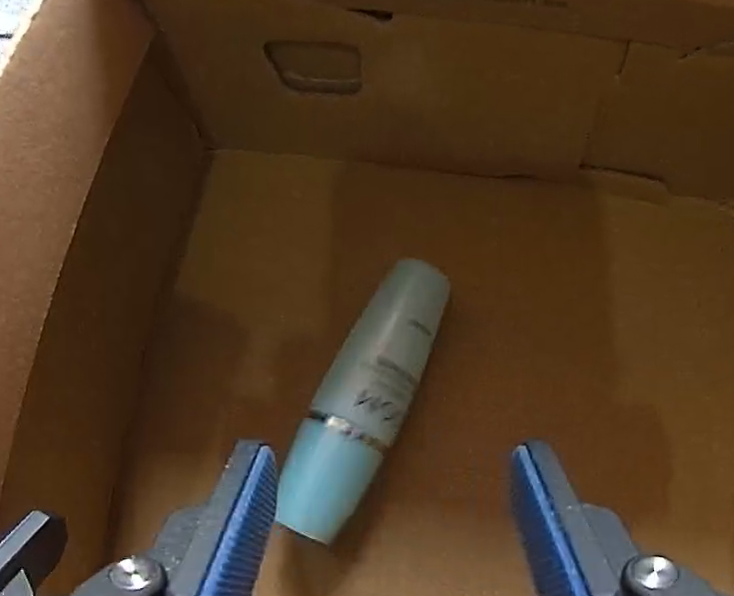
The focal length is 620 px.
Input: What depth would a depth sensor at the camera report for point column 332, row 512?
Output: 16.3 cm
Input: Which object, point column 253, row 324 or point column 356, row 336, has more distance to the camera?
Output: Point column 253, row 324
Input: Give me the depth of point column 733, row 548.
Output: 16.0 cm
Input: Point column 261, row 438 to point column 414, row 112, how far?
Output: 11.5 cm
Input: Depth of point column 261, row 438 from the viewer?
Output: 19.4 cm
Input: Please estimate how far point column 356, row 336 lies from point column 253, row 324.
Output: 4.6 cm
